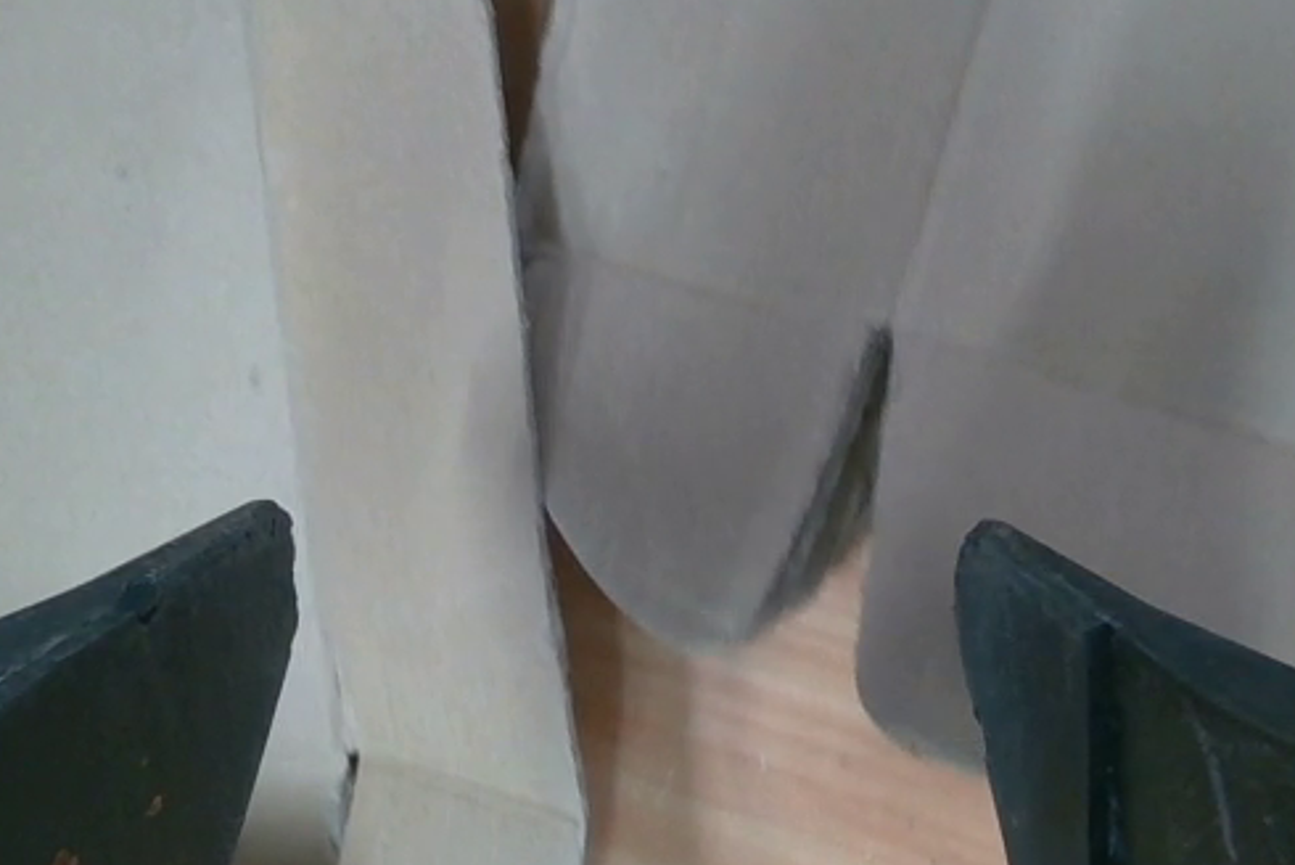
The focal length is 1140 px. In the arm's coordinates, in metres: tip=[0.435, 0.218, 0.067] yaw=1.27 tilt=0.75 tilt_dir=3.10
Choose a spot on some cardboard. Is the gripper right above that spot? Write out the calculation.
Cardboard: pixel (38, 165)
Where the gripper would land: (678, 480)
Gap right in the picture ≈ -0.131 m
Gap up in the picture ≈ 0.052 m
Picture right, in the arm's axes = (cos(yaw), sin(yaw)) = (cos(1.27), sin(1.27)) = (0.296, 0.955)
Picture up, in the arm's axes = (-sin(yaw), cos(yaw)) = (-0.955, 0.296)
Move = gap right × picture right + gap up × picture up = -0.131 × (0.296, 0.955) + 0.052 × (-0.955, 0.296) = (-0.088, -0.110) m
Goal = tip + move = (0.435, 0.218) + (-0.088, -0.110) = (0.347, 0.108) m
Length of the move = √((-0.088)² + (-0.110)²) = 0.141 m
Lined up (within 0.02 m)? 0.141 ≥ 0.02, so no
